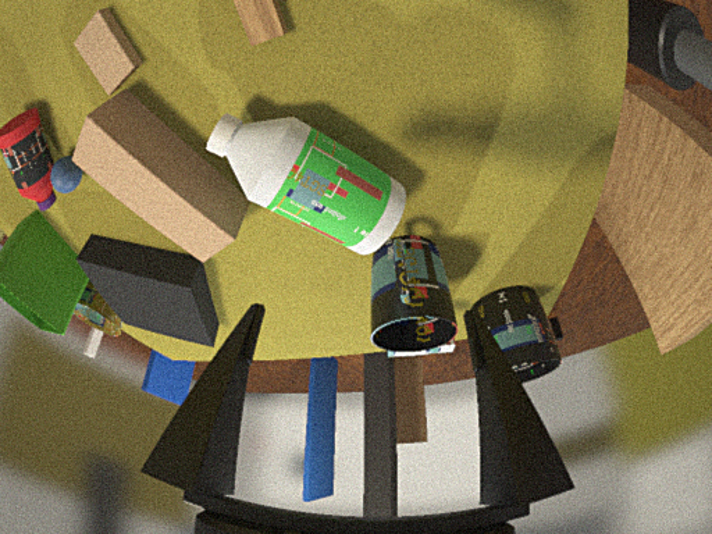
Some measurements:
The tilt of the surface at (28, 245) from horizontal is 90°.
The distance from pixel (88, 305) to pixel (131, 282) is 0.221m.
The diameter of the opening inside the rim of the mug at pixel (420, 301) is 0.086m.
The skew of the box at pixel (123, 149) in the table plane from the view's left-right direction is 57°.
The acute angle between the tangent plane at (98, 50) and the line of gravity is 90°.
